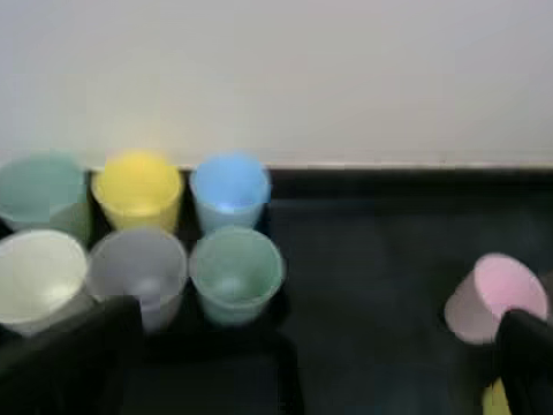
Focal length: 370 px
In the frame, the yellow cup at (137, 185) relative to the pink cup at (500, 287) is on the left.
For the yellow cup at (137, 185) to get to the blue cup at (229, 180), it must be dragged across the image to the right.
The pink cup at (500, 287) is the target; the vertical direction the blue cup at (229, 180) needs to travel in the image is down.
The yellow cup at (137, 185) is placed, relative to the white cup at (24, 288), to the right in this shot.
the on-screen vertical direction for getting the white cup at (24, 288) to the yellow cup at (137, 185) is up
